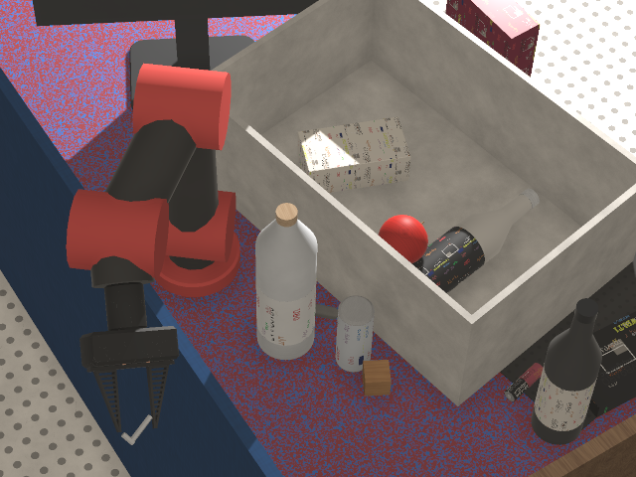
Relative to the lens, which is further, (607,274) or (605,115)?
(605,115)

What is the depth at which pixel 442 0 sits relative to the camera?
3868mm

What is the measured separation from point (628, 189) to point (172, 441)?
826mm

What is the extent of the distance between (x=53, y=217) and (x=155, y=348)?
56.8cm

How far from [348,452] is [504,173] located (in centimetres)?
58.7

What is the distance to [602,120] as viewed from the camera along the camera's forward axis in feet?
11.984

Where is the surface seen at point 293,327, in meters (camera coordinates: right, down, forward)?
(-0.036, 0.131, 2.418)

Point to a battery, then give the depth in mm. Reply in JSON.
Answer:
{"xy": [524, 383], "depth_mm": 2444}

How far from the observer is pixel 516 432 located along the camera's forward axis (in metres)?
2.419

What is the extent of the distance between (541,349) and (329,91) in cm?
60.9

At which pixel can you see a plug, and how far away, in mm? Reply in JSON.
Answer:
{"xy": [326, 311], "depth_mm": 2524}

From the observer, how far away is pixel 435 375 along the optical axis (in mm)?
2439

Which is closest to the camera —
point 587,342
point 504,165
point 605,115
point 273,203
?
point 587,342

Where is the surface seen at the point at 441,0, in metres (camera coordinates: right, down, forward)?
(0.292, -0.561, 3.868)

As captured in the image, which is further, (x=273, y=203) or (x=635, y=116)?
(x=635, y=116)

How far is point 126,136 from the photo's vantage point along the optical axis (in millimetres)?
2745

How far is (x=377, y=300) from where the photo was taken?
8.036 ft

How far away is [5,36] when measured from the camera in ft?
9.440

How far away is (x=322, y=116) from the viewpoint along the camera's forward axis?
109.21 inches
